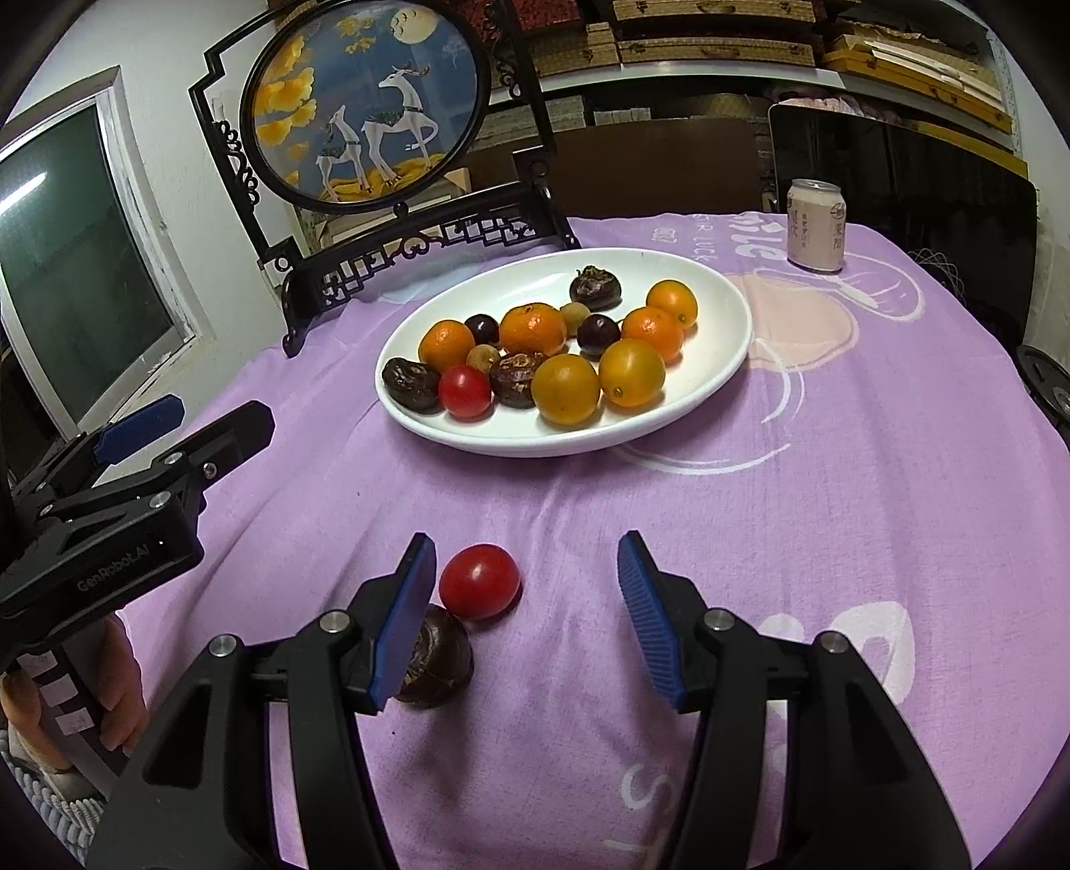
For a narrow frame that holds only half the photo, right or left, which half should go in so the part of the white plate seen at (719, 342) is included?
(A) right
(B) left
(A)
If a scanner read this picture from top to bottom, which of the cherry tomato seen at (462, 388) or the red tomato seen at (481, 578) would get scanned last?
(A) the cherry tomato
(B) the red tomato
(B)
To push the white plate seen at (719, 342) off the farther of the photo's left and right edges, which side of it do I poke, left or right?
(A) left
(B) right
(B)
